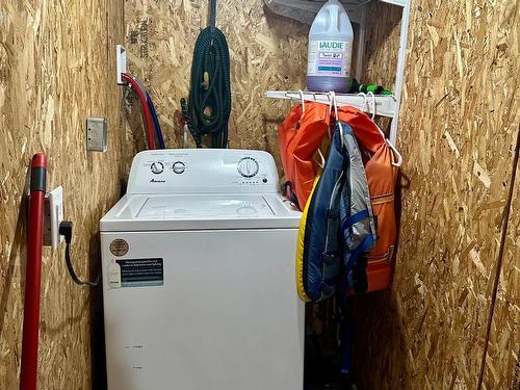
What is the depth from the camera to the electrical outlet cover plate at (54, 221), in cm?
90.8
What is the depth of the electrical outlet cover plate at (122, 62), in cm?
180.2
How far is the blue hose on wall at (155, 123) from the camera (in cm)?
193.9
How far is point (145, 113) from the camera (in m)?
1.899
